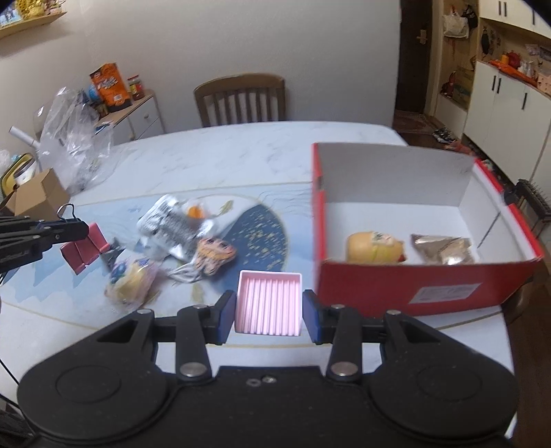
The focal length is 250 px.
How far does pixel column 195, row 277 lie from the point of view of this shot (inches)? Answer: 12.8 inches
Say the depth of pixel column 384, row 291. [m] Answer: 0.218 meters
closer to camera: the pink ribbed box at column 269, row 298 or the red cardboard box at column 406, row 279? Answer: the pink ribbed box
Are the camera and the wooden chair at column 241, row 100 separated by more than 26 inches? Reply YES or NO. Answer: YES
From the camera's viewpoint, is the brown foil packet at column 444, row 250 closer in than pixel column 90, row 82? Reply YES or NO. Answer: YES
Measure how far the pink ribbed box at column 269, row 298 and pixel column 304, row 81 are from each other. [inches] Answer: 49.3 inches
